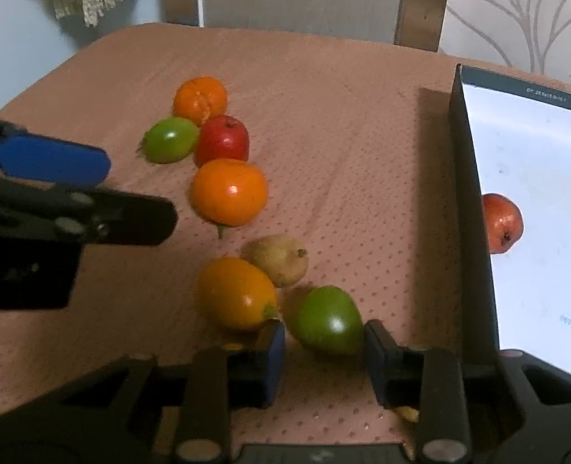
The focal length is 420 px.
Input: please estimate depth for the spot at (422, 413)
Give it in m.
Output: Roughly 0.066 m from the viewpoint.
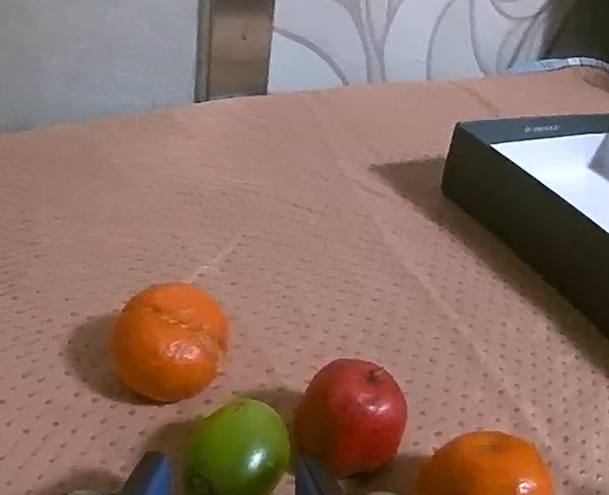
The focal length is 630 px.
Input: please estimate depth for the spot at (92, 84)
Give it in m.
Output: Roughly 0.439 m from the viewpoint.
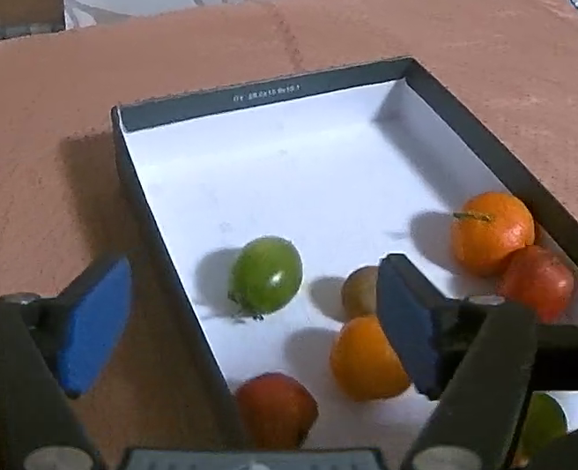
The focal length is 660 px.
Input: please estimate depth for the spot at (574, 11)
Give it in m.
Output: Roughly 0.549 m from the viewpoint.
